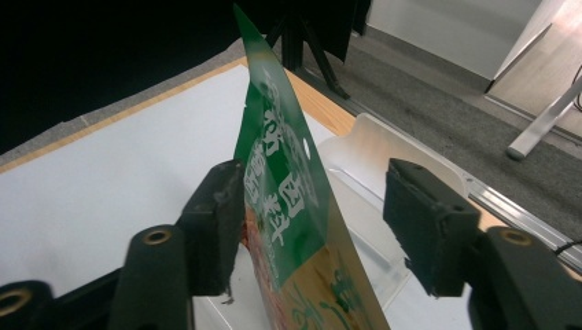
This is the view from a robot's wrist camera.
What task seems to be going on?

Picking or placing a packet

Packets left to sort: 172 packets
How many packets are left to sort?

172 packets

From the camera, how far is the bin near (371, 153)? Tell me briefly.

Roughly 32.4 centimetres from the viewpoint.

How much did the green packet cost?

I can't tell the packet's price from the photo.

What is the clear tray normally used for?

Holding items

